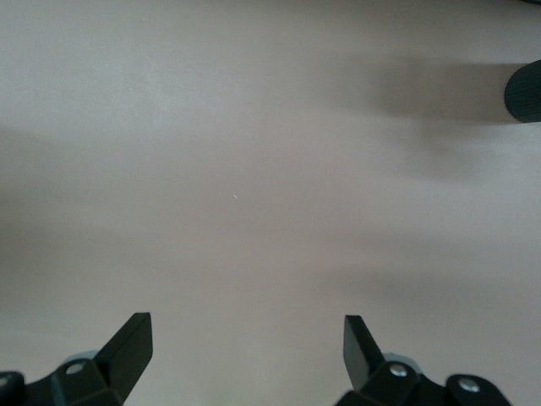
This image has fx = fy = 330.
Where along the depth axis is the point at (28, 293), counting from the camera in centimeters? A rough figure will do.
It's about 64 cm away.
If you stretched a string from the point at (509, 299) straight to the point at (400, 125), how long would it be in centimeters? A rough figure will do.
Roughly 38 cm.
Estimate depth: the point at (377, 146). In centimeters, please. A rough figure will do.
Close to 56 cm.
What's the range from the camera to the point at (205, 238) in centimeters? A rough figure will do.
Looks like 60 cm.
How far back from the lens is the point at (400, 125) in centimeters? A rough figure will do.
About 55 cm from the camera.
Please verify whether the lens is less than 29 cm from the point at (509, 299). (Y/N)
N.
